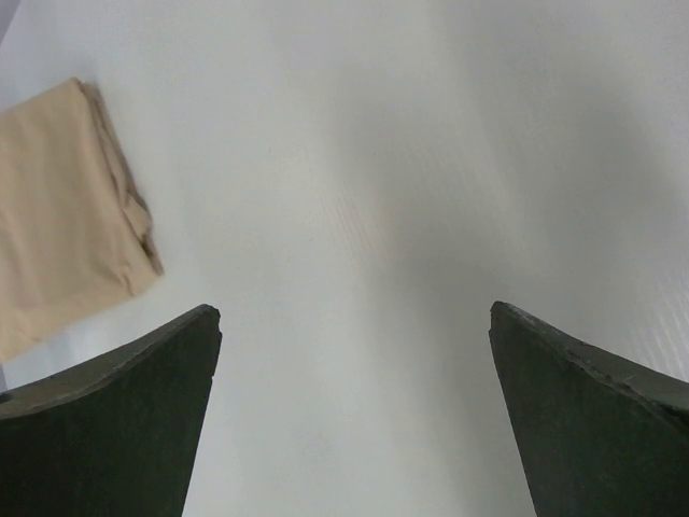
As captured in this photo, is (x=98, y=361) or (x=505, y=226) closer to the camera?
(x=98, y=361)

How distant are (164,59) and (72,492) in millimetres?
412

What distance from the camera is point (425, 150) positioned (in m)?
0.26

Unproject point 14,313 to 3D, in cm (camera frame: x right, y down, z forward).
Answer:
(-32.1, 5.4, 45.4)

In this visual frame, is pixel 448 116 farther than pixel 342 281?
No

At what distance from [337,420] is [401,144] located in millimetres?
187

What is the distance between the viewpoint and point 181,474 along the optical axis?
11.6 cm

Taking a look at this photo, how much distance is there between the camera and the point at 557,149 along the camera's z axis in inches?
8.56

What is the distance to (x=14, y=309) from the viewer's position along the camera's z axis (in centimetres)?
45.4

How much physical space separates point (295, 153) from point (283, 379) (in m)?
0.16

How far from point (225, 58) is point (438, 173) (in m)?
0.21

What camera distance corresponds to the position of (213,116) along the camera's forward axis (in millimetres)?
373

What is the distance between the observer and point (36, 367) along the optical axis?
65.4 centimetres

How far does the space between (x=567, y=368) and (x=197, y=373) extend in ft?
0.31

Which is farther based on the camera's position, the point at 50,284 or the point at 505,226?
the point at 50,284

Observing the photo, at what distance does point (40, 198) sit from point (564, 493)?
518 millimetres

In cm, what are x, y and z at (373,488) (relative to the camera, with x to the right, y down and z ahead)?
(1.9, 15.0, 30.1)

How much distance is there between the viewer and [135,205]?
0.44 meters

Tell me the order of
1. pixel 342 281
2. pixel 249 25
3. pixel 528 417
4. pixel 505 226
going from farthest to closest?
pixel 249 25 > pixel 342 281 > pixel 505 226 > pixel 528 417

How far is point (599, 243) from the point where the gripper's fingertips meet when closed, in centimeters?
13.1

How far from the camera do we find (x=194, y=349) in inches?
4.95

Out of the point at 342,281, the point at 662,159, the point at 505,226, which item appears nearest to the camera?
the point at 662,159

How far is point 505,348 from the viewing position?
133 mm

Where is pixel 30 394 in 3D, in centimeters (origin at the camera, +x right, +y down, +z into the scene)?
(-5.4, 2.3, 8.0)

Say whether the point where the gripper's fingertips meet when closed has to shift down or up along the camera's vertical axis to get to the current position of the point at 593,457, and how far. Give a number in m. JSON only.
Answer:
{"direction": "down", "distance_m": 0.019}

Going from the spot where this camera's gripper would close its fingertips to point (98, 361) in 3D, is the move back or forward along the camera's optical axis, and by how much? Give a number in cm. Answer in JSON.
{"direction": "back", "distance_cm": 5.2}

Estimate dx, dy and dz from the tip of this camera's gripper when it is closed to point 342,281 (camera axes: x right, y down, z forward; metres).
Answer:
(-0.004, -0.003, 0.154)
